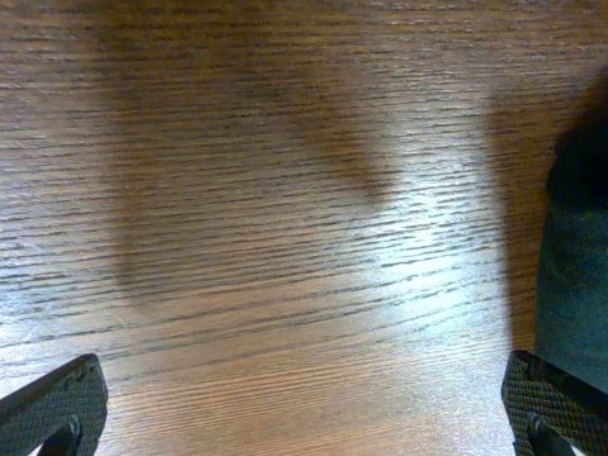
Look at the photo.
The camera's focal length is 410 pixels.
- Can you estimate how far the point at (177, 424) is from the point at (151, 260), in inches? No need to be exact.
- 3 inches
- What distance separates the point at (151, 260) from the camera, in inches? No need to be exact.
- 4 inches
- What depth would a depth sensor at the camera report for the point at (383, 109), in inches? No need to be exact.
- 3 inches
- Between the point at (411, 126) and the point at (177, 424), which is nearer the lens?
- the point at (411, 126)
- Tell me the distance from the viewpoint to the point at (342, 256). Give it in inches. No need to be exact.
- 4 inches
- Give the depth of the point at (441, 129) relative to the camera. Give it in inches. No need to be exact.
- 4 inches
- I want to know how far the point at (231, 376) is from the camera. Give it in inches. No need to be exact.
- 5 inches
